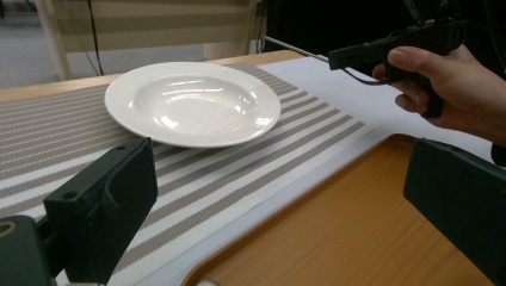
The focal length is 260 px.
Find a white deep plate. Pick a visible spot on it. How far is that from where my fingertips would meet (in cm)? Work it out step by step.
Where the fingertips would meet: at (276, 147), depth ≈ 11.2 cm
White deep plate: at (192, 104), depth ≈ 36.3 cm
Forward = object depth − fingertip depth = 36.3 − 11.2 = 25.1 cm
Right of the fingertips ≈ -9.4 cm
Down from the fingertips ≈ -5.6 cm
Distance = √(forward² + right² + down²) = √(25.1² + (-9.4)² + (-5.6)²) = 27.4 cm
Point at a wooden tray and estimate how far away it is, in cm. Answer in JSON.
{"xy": [350, 236], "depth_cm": 23.1}
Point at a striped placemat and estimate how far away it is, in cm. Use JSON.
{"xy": [60, 130], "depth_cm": 28.7}
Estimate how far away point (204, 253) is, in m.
0.201
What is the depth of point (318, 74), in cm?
56.1
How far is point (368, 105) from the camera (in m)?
0.473
